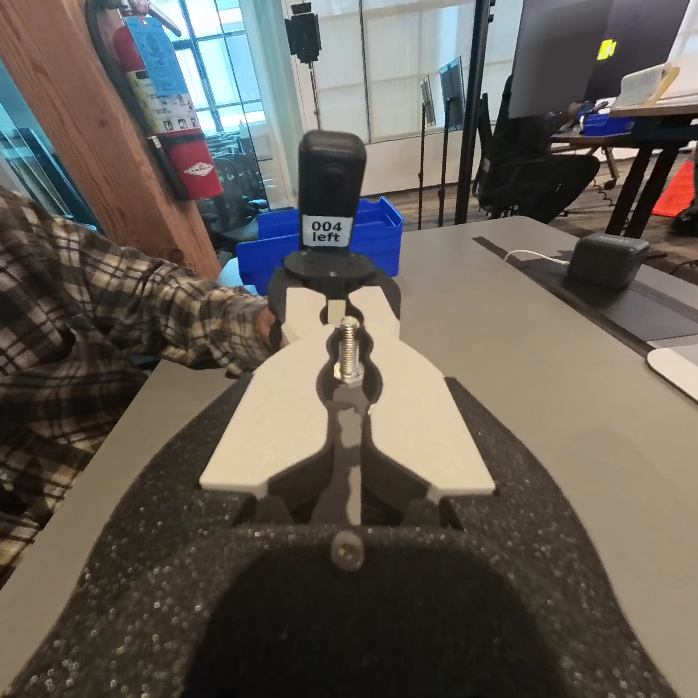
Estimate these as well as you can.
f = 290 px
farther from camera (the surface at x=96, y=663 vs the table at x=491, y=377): The table at x=491, y=377.
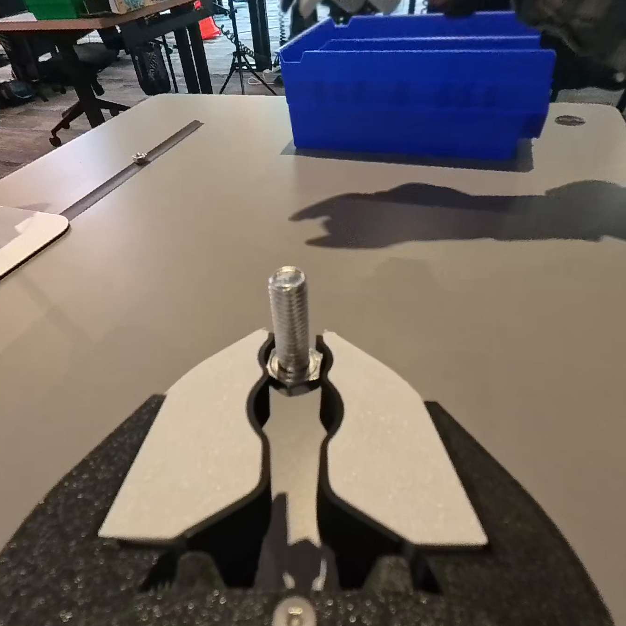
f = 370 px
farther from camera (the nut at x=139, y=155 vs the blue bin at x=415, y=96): The nut.
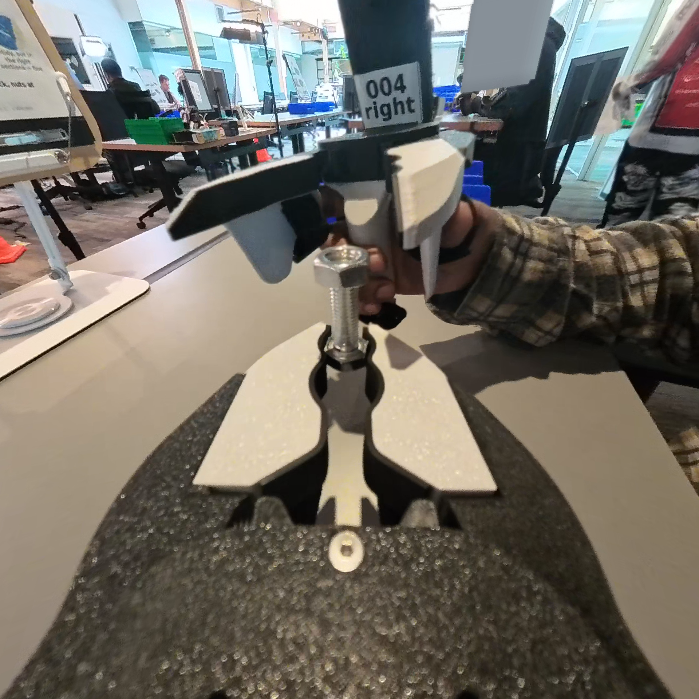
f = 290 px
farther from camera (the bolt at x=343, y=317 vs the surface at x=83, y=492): The surface at x=83, y=492.
